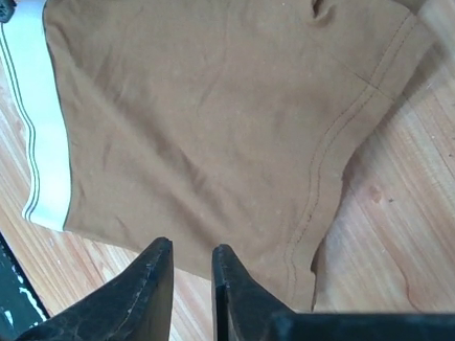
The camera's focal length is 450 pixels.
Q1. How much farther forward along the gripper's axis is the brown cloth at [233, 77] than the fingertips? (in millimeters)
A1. 129

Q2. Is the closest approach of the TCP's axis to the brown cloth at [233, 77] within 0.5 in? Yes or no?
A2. no

